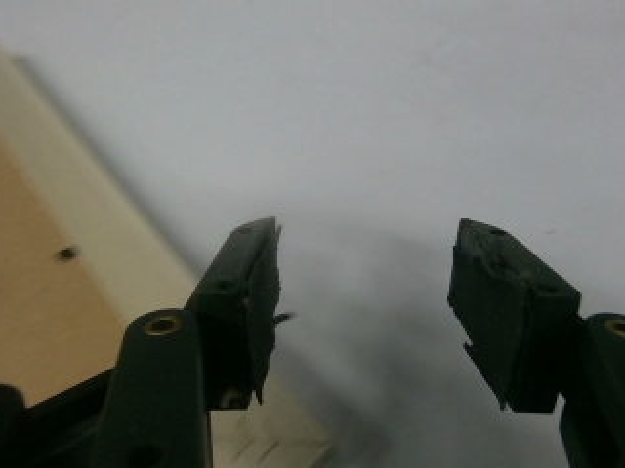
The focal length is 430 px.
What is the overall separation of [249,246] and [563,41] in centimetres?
20.1

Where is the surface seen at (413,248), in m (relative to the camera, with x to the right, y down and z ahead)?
(0.036, 0.005, 0.151)

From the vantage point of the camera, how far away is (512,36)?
8.13 inches

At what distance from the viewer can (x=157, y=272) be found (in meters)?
0.152

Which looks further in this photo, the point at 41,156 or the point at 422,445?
the point at 41,156

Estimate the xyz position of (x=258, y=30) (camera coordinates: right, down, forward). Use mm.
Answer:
(-28, -108, 225)

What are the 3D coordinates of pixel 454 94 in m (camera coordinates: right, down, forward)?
(0.064, -0.063, 0.189)

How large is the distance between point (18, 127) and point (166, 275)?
11.6 centimetres

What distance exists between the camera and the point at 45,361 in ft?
0.458

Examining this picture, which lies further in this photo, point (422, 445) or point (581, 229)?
point (581, 229)

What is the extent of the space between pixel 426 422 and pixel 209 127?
0.479 feet

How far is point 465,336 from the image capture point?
0.133 m

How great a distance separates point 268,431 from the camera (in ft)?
0.399

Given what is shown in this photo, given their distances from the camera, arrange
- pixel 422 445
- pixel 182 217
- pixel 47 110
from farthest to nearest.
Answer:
pixel 47 110
pixel 182 217
pixel 422 445

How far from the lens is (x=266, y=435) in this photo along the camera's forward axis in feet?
0.397

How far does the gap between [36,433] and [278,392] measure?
75 mm

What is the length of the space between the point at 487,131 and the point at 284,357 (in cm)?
12.3

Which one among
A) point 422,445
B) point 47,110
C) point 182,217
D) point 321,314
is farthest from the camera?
point 47,110

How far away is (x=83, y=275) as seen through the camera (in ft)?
0.510

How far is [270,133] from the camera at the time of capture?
185 mm

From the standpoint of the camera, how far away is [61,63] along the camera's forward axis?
0.738ft

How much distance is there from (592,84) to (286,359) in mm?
178

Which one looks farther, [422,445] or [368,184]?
[368,184]
